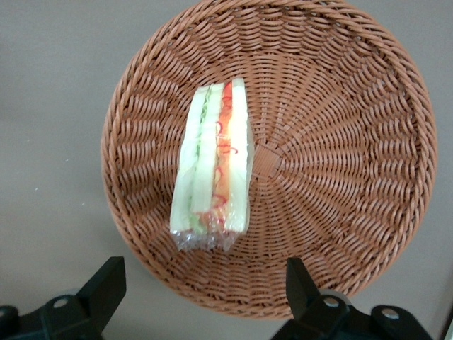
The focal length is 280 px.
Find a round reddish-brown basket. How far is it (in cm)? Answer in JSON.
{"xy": [342, 120], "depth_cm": 27.1}
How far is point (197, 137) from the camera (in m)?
0.208
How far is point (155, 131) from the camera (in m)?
0.276
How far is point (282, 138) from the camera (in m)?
0.270
